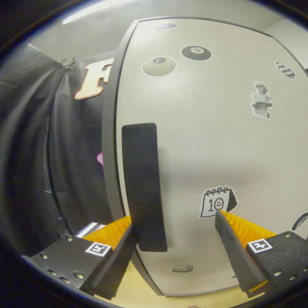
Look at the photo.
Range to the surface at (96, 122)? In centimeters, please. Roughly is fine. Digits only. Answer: 64
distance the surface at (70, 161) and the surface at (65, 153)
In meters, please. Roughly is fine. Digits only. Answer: 0.06
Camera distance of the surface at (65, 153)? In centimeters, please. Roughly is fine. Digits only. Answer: 67
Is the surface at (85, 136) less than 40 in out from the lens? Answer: yes
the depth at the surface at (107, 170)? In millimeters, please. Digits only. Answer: 145
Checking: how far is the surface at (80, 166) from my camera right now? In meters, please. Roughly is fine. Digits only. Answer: 0.67
